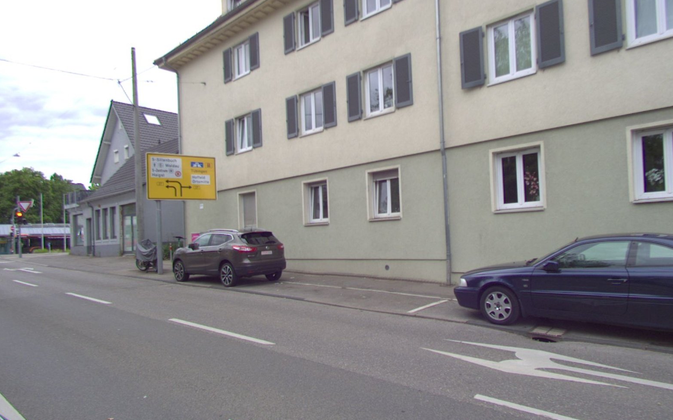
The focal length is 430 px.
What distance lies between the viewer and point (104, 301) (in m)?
9.94

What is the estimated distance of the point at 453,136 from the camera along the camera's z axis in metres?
10.8

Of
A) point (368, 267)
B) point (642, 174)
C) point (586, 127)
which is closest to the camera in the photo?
point (642, 174)

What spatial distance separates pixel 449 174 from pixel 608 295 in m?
5.72

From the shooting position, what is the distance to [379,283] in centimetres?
1112

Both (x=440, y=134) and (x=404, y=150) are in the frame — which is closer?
(x=440, y=134)

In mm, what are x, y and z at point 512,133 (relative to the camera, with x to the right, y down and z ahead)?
(4062, -1709, 9790)

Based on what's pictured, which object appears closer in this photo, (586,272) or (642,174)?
(586,272)

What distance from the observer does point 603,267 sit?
18.5 ft

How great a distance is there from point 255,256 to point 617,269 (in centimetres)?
891

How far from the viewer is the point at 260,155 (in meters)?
16.3

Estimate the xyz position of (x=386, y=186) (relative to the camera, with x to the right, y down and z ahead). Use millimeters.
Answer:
(1612, -727, 13844)

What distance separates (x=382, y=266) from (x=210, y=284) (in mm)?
4977

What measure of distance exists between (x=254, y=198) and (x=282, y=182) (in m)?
2.01

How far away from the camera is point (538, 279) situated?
622 centimetres

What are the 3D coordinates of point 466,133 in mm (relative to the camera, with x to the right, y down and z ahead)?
(3207, -1826, 10568)

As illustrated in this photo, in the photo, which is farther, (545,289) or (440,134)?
(440,134)

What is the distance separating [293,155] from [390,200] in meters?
3.74

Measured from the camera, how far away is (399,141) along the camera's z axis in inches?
470

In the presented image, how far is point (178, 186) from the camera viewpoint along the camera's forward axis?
1670 cm

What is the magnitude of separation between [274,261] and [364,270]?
105 inches

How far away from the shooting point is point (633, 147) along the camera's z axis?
8249mm

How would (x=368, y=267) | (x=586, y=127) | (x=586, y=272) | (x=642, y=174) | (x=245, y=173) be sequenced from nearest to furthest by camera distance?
(x=586, y=272) → (x=642, y=174) → (x=586, y=127) → (x=368, y=267) → (x=245, y=173)
